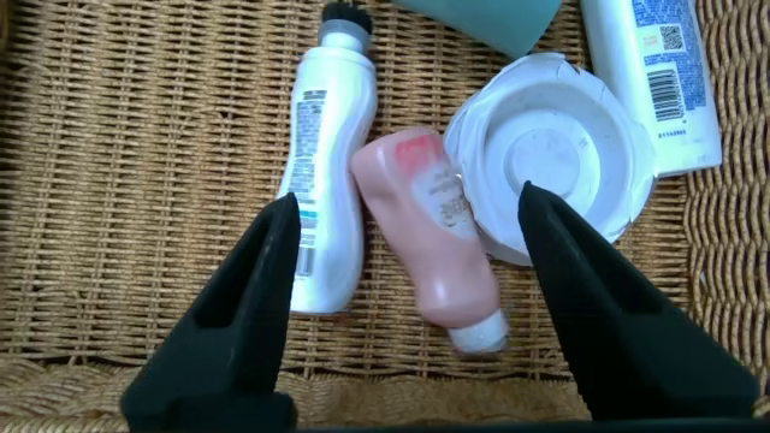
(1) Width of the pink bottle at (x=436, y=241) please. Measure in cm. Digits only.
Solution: 3.8
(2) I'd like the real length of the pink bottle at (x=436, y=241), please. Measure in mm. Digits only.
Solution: 109
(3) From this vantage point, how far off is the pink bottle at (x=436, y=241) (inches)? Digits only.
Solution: 6.8
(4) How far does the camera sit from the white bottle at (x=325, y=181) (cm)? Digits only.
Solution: 17.5
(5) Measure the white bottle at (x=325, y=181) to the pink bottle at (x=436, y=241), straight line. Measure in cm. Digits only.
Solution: 5.6
